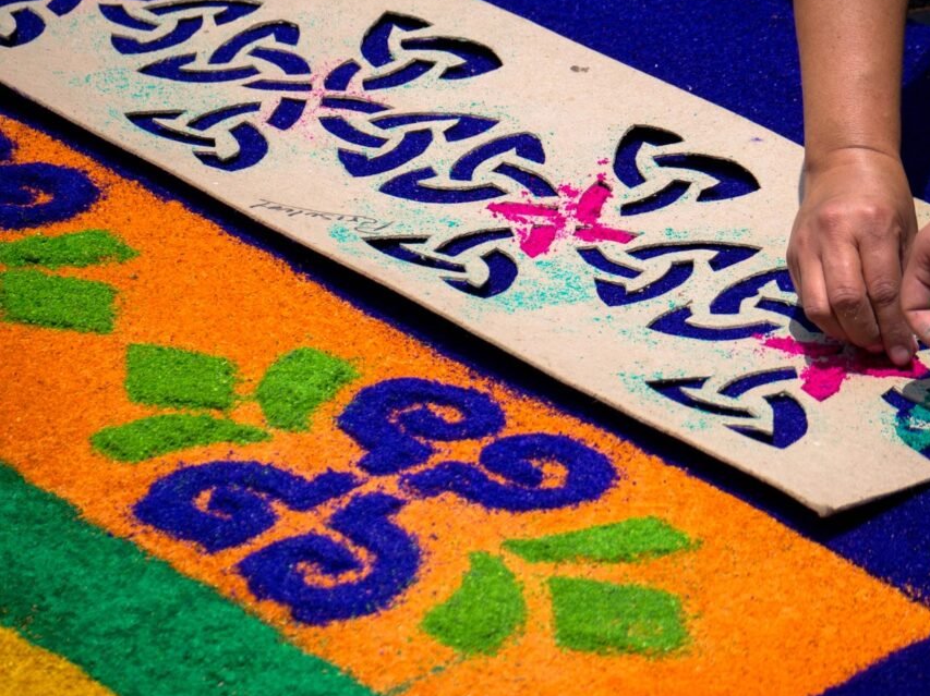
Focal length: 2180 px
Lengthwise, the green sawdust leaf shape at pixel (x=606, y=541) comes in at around 0.4 ft.
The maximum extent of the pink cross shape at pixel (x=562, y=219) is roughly 0.3 ft.
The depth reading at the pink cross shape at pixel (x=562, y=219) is 5.3 ft.
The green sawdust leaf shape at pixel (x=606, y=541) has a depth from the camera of 4.5 ft.
